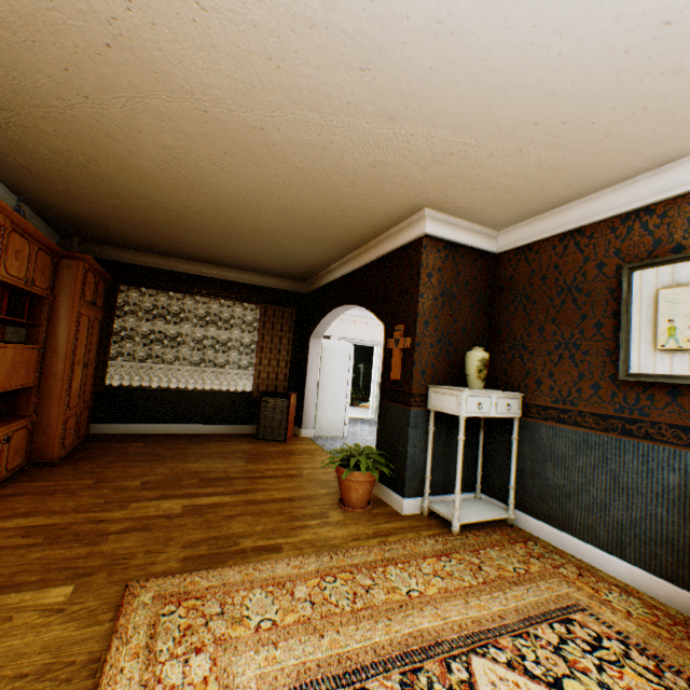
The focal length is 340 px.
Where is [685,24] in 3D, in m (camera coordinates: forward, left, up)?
(1.61, -1.58, 1.49)

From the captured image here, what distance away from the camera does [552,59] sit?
1839 millimetres

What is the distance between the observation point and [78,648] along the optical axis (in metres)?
1.69

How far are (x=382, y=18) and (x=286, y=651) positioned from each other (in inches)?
125

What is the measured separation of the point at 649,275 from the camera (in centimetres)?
267

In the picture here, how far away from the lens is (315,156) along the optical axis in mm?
2879

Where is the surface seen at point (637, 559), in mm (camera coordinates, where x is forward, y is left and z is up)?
(2611, -2216, -1620)

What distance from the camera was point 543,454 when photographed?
3367 millimetres

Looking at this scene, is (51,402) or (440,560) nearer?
(440,560)

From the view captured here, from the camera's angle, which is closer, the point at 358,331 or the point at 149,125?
the point at 149,125

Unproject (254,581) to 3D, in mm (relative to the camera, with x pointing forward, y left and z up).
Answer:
(2262, 590, -1551)

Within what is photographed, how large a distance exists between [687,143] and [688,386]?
1.68 metres

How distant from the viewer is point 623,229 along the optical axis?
293 cm

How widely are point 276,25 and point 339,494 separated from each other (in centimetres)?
407

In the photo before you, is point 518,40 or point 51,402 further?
point 51,402

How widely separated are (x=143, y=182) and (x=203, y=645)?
3934 millimetres

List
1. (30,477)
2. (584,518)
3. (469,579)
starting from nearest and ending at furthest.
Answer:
(469,579) → (584,518) → (30,477)

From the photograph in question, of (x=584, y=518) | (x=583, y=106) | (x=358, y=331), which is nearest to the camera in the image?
(x=583, y=106)

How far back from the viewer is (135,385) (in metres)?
6.26

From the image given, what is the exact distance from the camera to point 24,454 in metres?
3.86

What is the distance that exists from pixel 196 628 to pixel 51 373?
3758 mm

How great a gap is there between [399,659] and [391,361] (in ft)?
8.83

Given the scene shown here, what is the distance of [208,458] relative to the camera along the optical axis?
196 inches
